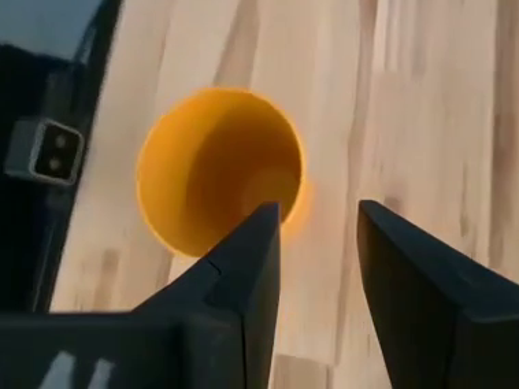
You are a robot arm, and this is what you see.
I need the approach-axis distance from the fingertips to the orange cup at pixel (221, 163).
around 6.6 in

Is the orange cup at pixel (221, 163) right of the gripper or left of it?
left

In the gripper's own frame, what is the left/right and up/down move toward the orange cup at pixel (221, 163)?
left: 1.9 in; down: 2.2 in

